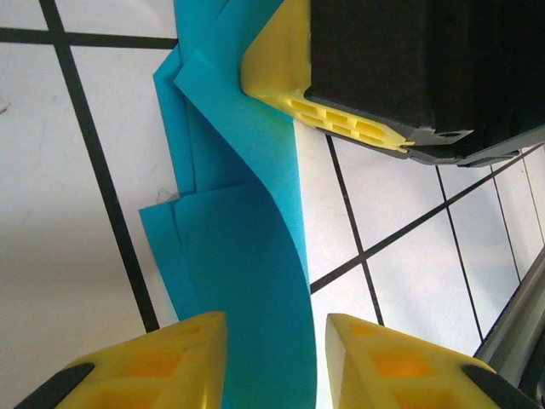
Along the gripper's pointing direction, would the teal-blue paper sheet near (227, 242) lie beyond a 5 centimeters advance? Return JSON.
=> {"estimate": false}
Aligning with the teal-blue paper sheet. Lateral correction? Vertical correction, in centimeters? Return JSON. Use signs: + is right and down.
=> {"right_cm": -1.6, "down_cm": -1.1}
